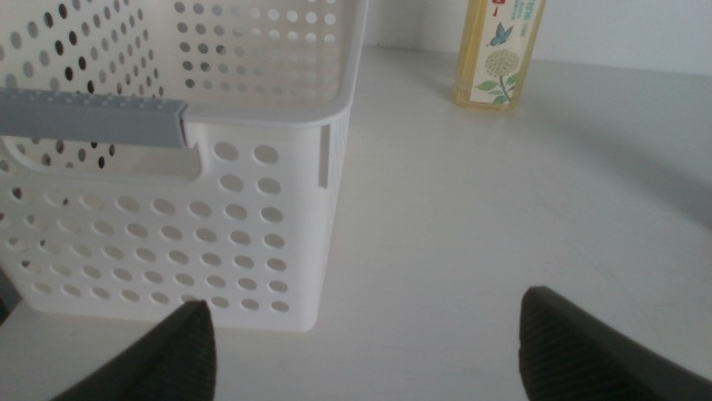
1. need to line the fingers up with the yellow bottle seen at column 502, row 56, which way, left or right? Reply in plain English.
The yellow bottle seen at column 502, row 56 lies to the gripper's right.
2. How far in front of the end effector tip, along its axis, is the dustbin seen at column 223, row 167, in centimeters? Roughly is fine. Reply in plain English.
Along the tool axis, the dustbin seen at column 223, row 167 sits beyond the tool tip by 9 centimeters.
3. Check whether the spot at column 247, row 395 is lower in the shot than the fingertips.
Yes.
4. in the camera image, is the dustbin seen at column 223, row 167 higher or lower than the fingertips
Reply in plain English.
The dustbin seen at column 223, row 167 is higher in the camera image.
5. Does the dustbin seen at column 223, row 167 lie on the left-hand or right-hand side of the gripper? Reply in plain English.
Relative to the gripper, the dustbin seen at column 223, row 167 is on the left.
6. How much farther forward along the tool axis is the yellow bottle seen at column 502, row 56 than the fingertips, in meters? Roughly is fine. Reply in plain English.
The approach depth from the fingertips to the yellow bottle seen at column 502, row 56 is about 0.37 meters.
